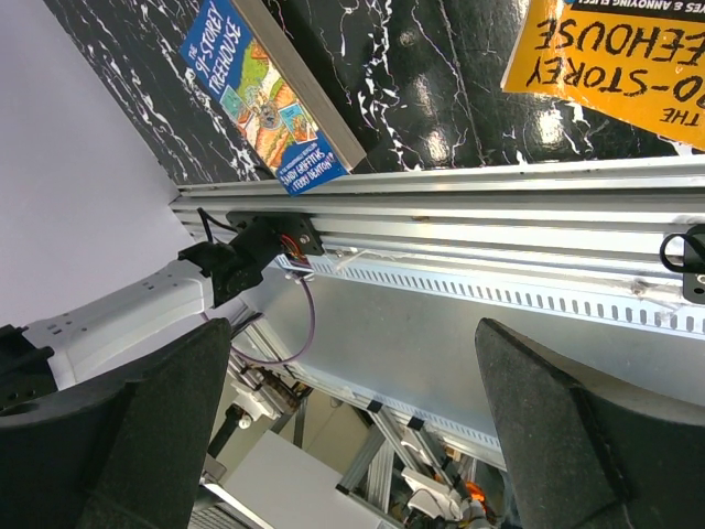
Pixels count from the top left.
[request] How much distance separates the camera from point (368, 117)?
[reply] 0.403 metres
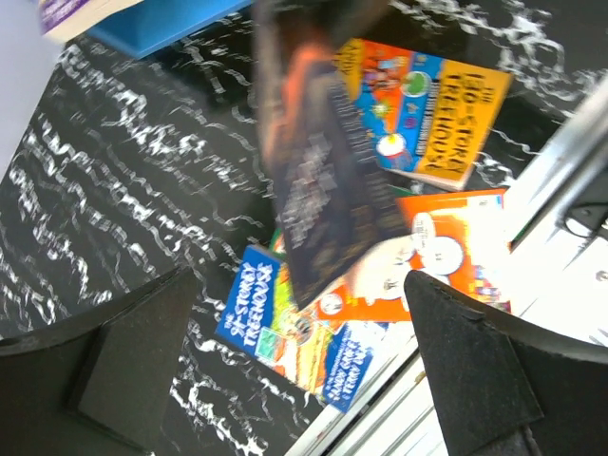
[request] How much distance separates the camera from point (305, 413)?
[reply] 0.478 metres
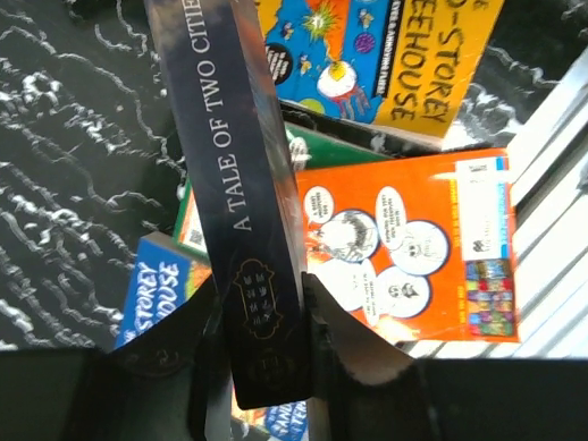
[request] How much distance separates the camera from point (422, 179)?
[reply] 0.298 metres
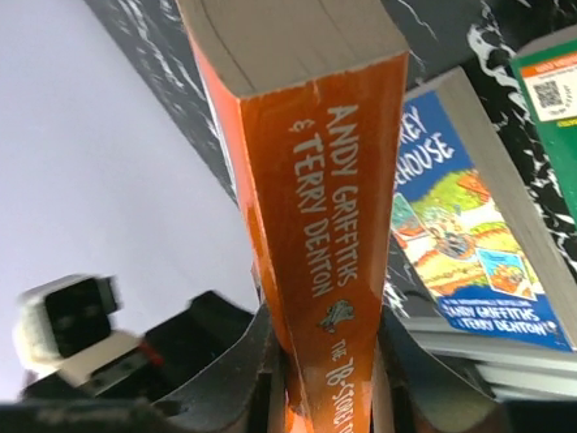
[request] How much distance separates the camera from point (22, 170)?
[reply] 0.770 metres
